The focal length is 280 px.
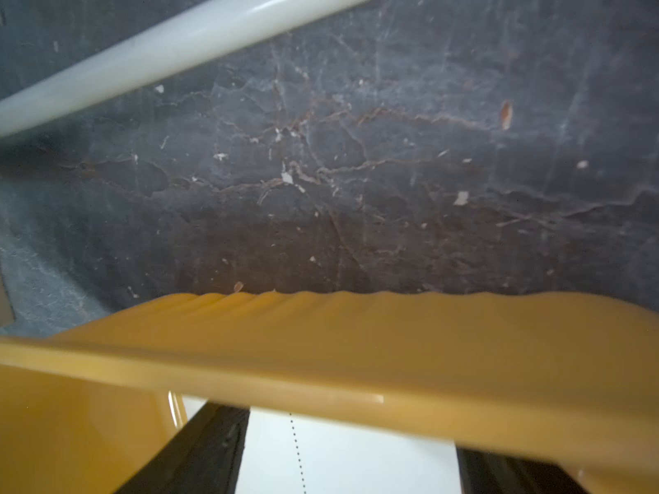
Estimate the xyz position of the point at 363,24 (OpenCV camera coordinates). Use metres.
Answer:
(0.011, -0.067, 0.087)

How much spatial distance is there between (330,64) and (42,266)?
8.97 inches

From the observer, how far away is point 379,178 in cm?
9.5

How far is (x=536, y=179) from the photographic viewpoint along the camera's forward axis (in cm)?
7.7

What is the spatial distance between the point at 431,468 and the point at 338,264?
8.6 cm

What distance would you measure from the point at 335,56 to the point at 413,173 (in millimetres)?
46

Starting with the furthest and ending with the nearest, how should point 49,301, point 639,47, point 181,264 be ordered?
point 49,301, point 181,264, point 639,47

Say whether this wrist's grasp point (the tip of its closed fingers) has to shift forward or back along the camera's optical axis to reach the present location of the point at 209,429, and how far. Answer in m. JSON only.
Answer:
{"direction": "back", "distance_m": 0.021}

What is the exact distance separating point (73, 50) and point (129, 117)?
45mm

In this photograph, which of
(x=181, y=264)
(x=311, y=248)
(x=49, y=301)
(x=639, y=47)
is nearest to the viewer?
(x=639, y=47)

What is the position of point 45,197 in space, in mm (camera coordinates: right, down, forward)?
(-171, -28, 177)

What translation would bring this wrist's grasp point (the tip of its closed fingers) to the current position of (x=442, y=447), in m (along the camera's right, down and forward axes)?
(0.038, 0.025, 0.011)

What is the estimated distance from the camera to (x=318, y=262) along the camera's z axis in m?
0.112

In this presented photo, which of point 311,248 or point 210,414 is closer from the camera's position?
point 210,414

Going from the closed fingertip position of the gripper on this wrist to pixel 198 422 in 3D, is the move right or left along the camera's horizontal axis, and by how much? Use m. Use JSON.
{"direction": "left", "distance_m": 0.041}

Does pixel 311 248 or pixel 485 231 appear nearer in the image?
pixel 485 231

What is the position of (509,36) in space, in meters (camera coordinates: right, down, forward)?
(0.050, -0.055, 0.073)

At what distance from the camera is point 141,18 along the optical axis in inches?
4.74

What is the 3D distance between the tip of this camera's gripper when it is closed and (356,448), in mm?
44

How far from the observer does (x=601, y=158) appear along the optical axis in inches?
2.77

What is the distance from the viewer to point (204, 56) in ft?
0.292

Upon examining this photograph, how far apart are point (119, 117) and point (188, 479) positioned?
0.147 metres

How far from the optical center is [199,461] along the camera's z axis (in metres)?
0.071

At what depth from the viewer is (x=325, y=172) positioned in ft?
0.337

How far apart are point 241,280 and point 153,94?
0.087m

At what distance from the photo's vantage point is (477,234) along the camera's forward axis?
8.7 centimetres
